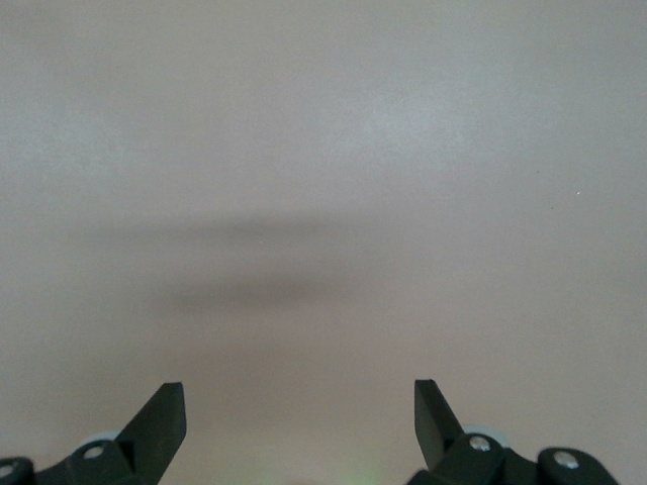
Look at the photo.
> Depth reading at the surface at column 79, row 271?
approx. 616 millimetres
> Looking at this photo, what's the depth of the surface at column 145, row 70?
approx. 555 millimetres
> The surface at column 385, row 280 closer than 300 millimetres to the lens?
no
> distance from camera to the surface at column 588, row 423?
approx. 619 millimetres
